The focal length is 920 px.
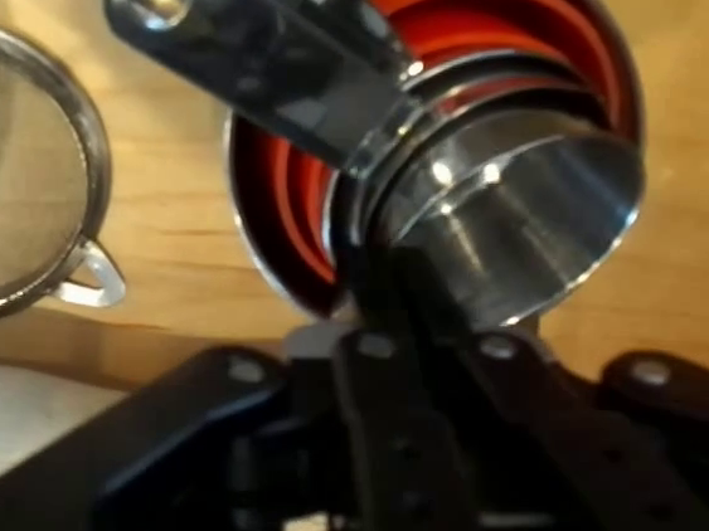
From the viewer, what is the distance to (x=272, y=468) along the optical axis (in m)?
0.123

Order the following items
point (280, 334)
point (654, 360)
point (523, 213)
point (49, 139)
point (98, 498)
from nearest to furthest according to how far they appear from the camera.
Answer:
point (98, 498)
point (654, 360)
point (523, 213)
point (49, 139)
point (280, 334)

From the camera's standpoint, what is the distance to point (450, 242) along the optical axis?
16.7 cm

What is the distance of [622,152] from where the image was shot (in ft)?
0.546

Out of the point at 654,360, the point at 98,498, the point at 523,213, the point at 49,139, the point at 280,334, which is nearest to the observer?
the point at 98,498

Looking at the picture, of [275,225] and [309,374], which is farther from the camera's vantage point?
[275,225]

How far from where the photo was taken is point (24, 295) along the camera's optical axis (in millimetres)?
218

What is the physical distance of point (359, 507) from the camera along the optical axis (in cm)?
9.2

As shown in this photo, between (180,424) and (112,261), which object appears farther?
(112,261)

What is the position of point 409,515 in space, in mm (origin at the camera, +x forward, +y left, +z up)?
(90, -5, -23)

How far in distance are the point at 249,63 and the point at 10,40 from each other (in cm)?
8.2

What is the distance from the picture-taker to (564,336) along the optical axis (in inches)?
10.31

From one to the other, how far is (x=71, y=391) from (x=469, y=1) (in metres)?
0.126

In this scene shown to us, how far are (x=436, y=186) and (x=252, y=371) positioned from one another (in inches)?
2.24

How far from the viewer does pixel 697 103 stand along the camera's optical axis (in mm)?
240

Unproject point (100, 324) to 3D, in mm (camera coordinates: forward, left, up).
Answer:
(228, 64, -15)

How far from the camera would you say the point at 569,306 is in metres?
0.257

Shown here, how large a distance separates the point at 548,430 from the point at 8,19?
0.491ft

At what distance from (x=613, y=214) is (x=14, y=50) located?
0.424 ft

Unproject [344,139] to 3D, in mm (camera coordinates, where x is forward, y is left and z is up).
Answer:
(161, 2, 22)

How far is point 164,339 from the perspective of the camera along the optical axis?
0.766ft

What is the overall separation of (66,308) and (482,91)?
0.394 ft
